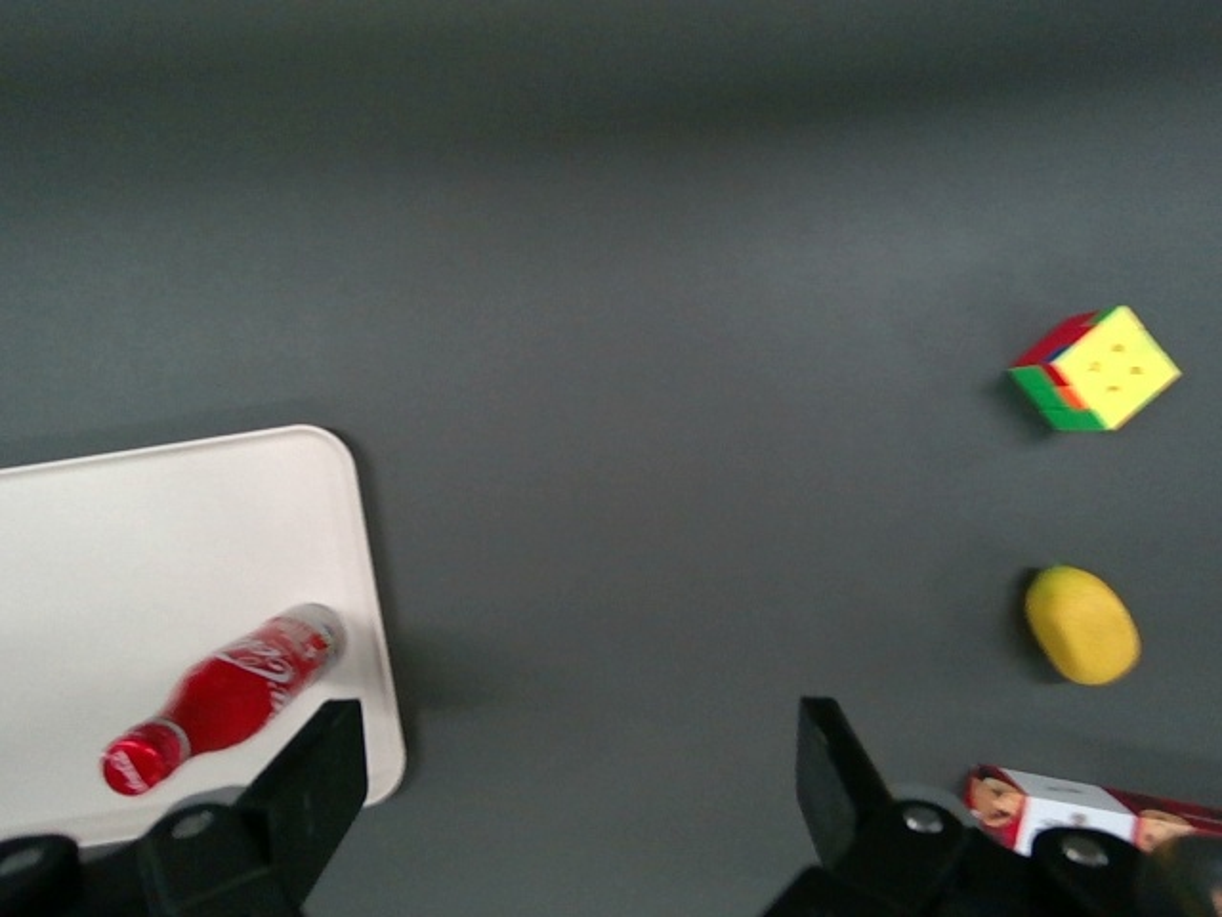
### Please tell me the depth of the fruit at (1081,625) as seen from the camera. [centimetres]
46.9 centimetres

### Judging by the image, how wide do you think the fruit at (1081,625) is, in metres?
0.059 metres

